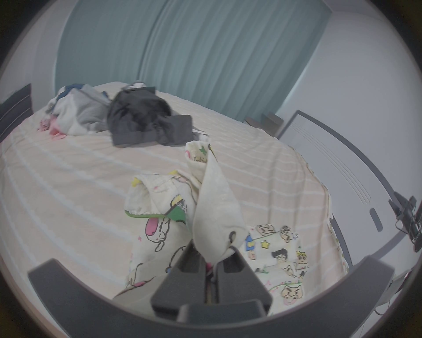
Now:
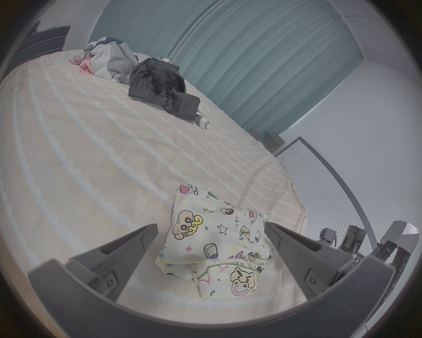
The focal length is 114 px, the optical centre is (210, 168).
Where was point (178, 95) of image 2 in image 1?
[167, 121]
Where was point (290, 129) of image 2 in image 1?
[285, 105]
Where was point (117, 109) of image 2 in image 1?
[110, 171]
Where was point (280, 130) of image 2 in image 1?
[275, 108]
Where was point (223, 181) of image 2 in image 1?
[248, 201]
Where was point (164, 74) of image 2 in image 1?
[143, 105]
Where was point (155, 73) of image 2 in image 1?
[132, 108]
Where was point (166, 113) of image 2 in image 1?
[161, 147]
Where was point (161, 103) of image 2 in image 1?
[153, 138]
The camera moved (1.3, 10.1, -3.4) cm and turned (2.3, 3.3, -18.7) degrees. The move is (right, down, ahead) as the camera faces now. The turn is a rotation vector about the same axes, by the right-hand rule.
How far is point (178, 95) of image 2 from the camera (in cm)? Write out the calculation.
Match in image 1: (167, 121)
Lens distortion: too large to triangulate
Depth: about 40.3 cm
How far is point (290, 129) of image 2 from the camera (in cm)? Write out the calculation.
Match in image 1: (285, 105)
Lens distortion: too large to triangulate
Depth: about 134.3 cm
